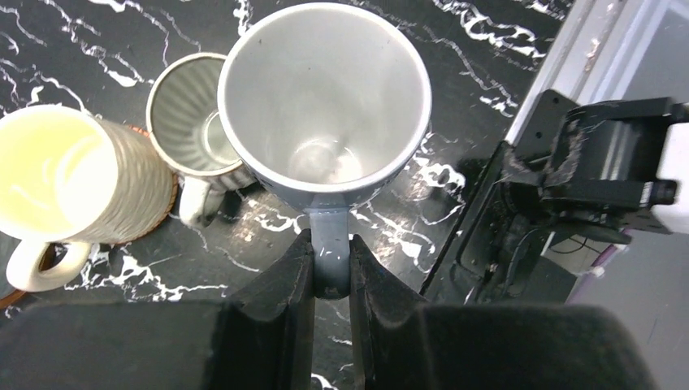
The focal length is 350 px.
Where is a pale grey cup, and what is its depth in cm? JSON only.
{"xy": [192, 145], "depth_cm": 30.5}
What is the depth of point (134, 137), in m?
0.270
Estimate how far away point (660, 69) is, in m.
0.364
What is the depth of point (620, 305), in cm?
34.5
